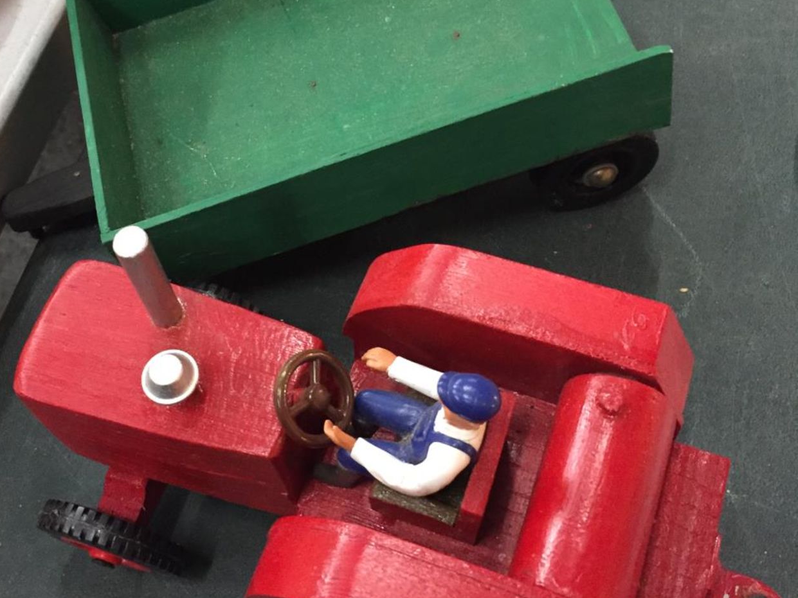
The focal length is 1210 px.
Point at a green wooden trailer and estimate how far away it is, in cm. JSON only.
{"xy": [357, 58], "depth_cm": 58.6}
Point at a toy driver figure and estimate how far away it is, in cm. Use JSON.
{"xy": [415, 428], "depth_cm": 42.2}
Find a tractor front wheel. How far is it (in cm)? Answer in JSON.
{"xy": [110, 537], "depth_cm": 48.8}
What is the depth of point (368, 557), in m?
0.386
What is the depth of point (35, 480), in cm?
55.8
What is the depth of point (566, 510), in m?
0.402
